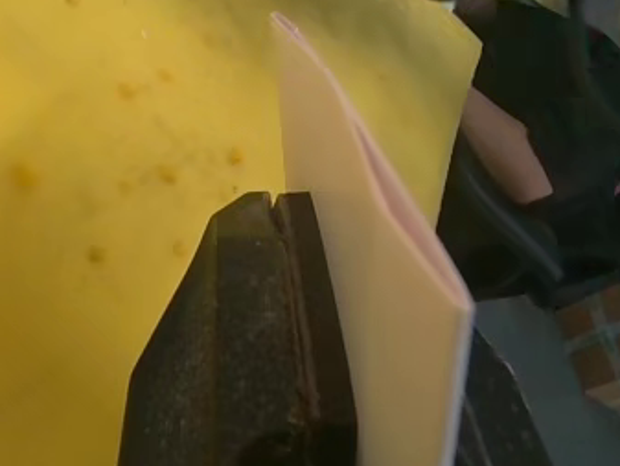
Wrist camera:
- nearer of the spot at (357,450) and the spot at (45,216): The spot at (357,450).
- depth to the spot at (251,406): 6 centimetres.
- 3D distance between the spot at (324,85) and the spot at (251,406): 4 centimetres.
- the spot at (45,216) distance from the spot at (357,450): 9 centimetres.
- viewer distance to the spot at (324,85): 8 centimetres.
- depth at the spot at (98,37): 17 centimetres.
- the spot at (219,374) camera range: 6 centimetres.
